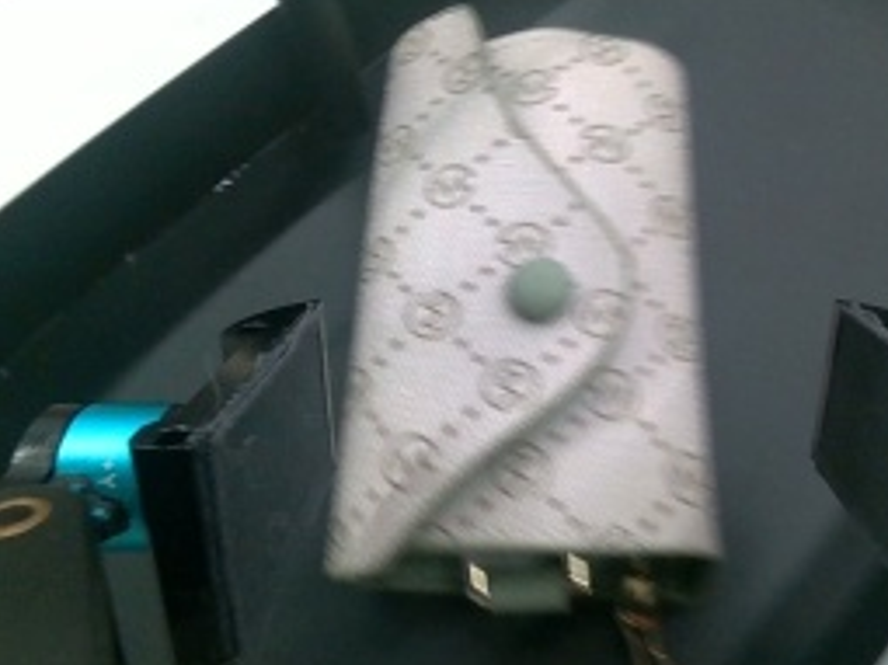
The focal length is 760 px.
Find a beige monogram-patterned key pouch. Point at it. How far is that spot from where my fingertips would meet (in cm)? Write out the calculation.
Where the fingertips would meet: at (577, 387), depth ≈ 11.2 cm
Beige monogram-patterned key pouch: at (527, 489), depth ≈ 11.5 cm
Ahead = object depth - fingertip depth = 11.5 - 11.2 = 0.3 cm
Right of the fingertips ≈ -0.7 cm
Down from the fingertips ≈ 1.6 cm
Distance = √(ahead² + right² + down²) = √(0.3² + (-0.7)² + 1.6²) = 1.8 cm
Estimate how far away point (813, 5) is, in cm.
18.0
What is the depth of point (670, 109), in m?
0.146
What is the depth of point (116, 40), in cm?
20.6
